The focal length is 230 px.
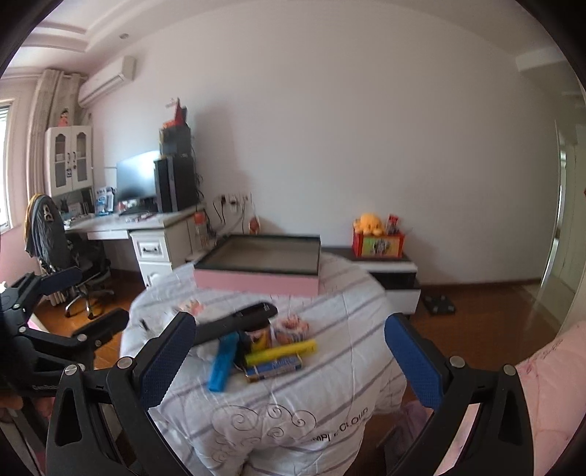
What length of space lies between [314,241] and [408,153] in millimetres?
1229

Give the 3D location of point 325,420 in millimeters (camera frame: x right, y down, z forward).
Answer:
(44, 205, 213)

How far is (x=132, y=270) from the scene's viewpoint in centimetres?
200.2

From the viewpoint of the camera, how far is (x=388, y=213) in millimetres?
1510

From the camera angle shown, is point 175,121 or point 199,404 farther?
point 175,121

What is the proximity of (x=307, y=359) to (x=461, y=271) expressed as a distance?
1.991 m

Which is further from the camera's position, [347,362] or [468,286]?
[468,286]

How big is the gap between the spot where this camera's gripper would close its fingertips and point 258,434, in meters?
0.199

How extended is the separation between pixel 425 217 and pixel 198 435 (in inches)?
70.48

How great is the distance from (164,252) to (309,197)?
1.015 metres

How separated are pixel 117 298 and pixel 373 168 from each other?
2409 millimetres

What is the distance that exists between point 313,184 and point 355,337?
131.4 centimetres

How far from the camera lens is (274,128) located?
1.395m

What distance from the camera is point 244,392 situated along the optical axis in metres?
0.243

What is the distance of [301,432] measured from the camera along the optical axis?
0.672 feet

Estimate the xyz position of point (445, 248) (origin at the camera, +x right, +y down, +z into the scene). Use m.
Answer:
(1.291, -0.022, 1.536)

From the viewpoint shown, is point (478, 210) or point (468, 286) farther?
point (468, 286)

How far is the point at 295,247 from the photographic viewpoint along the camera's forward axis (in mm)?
676

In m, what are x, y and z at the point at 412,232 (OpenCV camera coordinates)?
(0.940, -0.143, 1.534)

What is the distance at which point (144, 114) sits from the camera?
1.410 metres

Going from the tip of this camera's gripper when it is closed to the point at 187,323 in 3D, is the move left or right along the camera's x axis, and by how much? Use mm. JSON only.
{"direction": "left", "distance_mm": 51}

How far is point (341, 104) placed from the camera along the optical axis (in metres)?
1.283

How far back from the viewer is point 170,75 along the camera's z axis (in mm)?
1273

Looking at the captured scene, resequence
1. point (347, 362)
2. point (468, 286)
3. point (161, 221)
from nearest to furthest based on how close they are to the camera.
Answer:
point (347, 362) → point (161, 221) → point (468, 286)

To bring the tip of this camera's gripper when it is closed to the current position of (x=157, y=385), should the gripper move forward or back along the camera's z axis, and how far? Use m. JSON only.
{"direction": "back", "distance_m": 0.064}

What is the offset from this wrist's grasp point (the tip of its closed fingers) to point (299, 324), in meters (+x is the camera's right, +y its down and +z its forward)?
(0.017, 0.081, 0.218)

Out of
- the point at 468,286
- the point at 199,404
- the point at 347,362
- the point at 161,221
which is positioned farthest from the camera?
the point at 468,286
